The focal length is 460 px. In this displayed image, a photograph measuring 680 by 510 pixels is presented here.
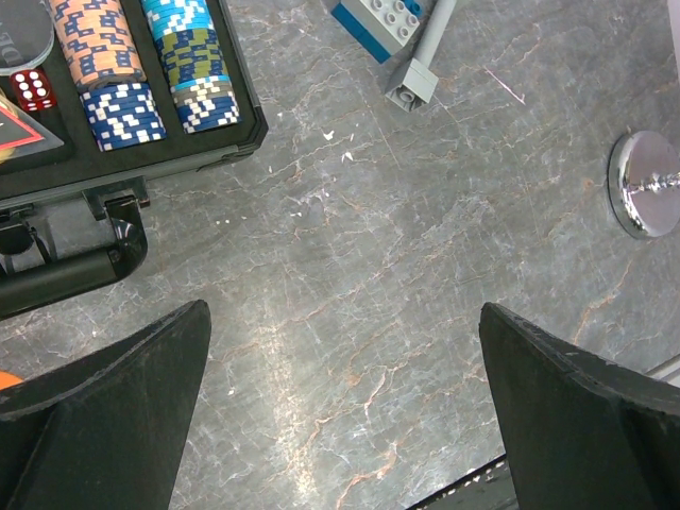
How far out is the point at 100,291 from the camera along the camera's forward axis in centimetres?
32.0

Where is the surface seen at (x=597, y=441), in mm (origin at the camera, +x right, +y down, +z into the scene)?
(44, 32, 77)

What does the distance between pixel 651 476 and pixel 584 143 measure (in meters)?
0.585

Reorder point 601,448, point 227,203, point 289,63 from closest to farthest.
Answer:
point 601,448, point 227,203, point 289,63

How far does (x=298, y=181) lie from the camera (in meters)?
0.388

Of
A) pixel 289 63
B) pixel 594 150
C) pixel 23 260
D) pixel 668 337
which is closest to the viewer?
pixel 23 260

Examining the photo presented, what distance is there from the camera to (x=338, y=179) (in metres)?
0.405

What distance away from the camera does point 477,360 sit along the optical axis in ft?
1.539

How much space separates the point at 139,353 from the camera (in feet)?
0.329

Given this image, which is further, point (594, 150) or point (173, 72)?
point (594, 150)

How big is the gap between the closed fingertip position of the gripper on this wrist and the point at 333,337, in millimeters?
254

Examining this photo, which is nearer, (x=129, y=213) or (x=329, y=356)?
(x=129, y=213)

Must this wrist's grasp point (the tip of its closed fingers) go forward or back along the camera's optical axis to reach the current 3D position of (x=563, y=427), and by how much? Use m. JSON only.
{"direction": "back", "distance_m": 0.060}

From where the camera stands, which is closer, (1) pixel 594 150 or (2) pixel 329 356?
(2) pixel 329 356

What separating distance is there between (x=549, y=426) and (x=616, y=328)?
57.4 centimetres

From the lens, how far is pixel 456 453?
452mm

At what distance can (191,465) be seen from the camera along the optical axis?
0.342 m

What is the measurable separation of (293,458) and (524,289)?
0.302m

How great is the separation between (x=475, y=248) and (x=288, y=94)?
0.787 ft

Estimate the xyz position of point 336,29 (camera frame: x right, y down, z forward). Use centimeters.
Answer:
(-0.3, -20.2, 41.0)

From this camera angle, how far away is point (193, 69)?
0.946 feet

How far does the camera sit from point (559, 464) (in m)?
0.091

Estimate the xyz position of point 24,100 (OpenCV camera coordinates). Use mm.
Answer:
(-175, -86, 257)

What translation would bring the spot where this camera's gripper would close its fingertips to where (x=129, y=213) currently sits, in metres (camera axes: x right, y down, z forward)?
(-0.134, -0.045, 0.141)

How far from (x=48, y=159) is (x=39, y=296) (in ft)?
0.279

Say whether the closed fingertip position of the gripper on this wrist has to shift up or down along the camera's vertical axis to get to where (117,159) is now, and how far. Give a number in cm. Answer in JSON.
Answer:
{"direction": "up", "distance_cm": 7.6}

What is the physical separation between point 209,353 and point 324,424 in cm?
11.7
